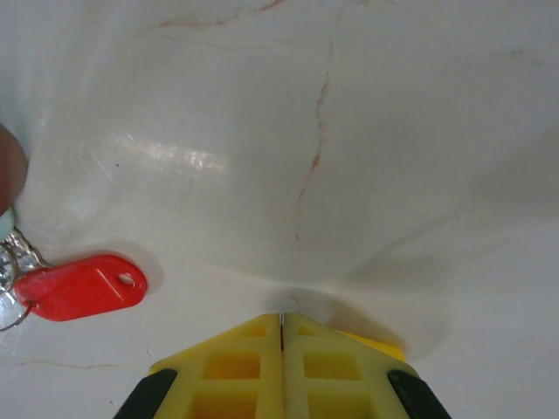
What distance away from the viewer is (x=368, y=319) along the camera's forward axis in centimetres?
11.0

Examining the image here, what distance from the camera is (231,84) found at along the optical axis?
0.075 metres

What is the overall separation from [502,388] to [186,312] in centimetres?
11.6

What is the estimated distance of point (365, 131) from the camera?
0.253 ft

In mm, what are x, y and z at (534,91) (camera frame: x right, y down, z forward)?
(52, -24, 69)

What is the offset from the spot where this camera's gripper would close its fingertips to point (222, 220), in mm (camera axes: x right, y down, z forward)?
(-17, -31, 1)

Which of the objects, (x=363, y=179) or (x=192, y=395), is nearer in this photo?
(x=192, y=395)

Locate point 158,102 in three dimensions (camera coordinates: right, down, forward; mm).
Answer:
(-27, -25, 79)

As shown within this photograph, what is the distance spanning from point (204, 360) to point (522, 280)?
88mm

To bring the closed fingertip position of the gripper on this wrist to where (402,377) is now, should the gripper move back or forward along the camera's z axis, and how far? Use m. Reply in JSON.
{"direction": "back", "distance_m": 0.033}

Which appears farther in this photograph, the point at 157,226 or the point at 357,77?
the point at 157,226

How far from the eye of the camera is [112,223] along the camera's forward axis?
0.100m

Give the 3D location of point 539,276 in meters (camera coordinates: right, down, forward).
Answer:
(0.072, 0.018, 0.093)

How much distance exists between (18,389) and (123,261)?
4.56 inches

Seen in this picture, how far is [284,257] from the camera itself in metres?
0.099

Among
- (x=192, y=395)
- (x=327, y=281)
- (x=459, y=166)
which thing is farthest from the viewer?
(x=327, y=281)

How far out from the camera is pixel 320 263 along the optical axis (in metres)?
0.099

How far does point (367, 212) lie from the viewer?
0.088m

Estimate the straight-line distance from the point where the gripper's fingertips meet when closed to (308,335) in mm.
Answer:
16

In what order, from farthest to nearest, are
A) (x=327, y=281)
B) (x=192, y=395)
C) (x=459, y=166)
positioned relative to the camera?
(x=327, y=281)
(x=459, y=166)
(x=192, y=395)

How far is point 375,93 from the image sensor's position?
7.3 cm

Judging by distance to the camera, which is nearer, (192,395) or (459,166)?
(192,395)

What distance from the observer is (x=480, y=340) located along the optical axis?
11.0cm

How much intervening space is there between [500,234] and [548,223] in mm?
11

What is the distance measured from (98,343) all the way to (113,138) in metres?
0.091

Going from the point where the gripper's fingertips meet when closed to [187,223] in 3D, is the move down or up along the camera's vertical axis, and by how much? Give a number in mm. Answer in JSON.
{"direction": "up", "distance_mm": 30}

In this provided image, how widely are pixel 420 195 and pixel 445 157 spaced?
0.036ft
